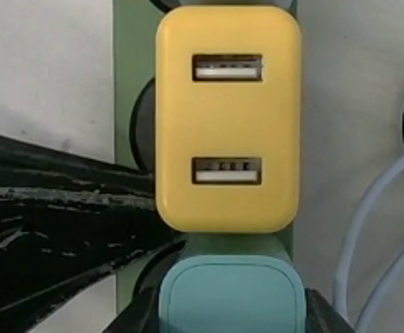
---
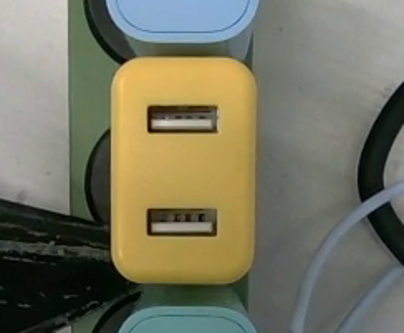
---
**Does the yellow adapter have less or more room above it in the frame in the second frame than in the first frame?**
more

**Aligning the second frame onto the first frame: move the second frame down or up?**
up

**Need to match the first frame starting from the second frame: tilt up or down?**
down

